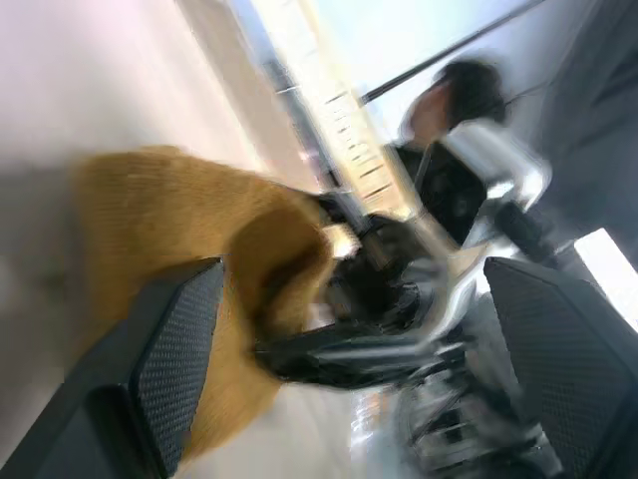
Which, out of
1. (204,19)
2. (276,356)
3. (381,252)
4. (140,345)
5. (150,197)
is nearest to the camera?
(140,345)

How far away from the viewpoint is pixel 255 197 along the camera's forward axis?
128mm

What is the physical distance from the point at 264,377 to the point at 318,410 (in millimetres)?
98

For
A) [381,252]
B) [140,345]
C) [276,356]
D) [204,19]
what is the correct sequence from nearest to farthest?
[140,345], [276,356], [381,252], [204,19]

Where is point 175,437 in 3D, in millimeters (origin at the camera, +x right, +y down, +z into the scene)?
(-26, 36, 70)

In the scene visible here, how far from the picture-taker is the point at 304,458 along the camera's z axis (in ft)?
0.584

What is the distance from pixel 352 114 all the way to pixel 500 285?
30.1 cm

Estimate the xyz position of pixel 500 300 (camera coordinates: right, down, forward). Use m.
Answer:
(0.046, 0.015, 0.098)

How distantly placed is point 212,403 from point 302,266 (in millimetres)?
63

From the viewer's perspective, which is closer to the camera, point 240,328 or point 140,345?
point 140,345

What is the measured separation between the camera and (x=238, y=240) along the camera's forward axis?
0.132 meters

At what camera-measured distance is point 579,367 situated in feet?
0.218

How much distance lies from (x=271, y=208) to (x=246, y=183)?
0.017 metres

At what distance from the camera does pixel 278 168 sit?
0.401 metres

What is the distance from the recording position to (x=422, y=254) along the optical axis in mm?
180

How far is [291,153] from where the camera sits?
470mm

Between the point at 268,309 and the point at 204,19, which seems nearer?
the point at 268,309

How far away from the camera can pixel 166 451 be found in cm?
6.7

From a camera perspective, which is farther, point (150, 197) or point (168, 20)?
point (168, 20)

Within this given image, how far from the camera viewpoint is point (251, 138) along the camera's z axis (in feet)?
1.196

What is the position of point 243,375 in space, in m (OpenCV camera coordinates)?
(-0.023, 0.042, 0.122)

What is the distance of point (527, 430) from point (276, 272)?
0.808 ft

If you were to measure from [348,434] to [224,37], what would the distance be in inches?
16.50
